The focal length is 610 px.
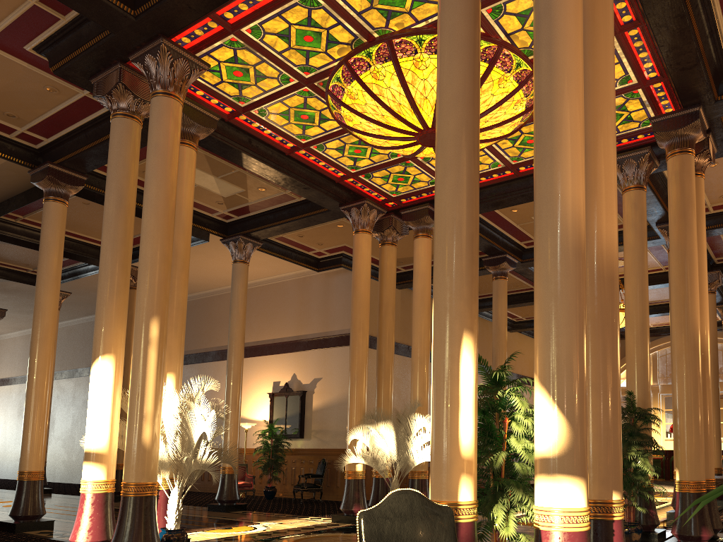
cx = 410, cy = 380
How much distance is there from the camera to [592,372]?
4.73 meters

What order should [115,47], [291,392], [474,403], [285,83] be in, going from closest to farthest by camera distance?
1. [474,403]
2. [115,47]
3. [285,83]
4. [291,392]

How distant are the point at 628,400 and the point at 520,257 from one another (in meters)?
7.15

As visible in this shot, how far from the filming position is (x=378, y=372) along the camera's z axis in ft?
39.1

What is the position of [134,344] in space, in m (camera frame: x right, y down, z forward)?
(-3.05, -0.39, 6.78)

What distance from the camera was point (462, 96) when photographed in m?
4.73

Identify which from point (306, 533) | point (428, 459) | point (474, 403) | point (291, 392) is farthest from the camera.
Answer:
point (291, 392)

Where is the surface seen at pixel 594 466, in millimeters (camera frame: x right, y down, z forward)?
(1404, 650, 4647)

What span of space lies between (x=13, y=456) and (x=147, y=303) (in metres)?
23.7

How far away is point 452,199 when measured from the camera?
4637 mm

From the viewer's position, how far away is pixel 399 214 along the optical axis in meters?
12.5

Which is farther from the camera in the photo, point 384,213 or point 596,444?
point 384,213

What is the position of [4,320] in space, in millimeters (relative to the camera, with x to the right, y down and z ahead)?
(-16034, -2381, 24235)

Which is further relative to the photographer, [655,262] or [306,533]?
[655,262]

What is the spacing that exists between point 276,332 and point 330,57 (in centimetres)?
1066

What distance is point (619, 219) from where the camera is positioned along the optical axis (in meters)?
13.1

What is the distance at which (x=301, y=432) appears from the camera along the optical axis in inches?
651

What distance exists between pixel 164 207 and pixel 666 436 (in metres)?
21.9

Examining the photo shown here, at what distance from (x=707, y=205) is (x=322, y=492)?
1054 centimetres

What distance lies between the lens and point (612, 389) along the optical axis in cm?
470

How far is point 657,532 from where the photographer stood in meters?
8.79

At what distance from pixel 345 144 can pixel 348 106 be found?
1.64 meters

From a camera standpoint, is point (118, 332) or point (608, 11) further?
point (118, 332)
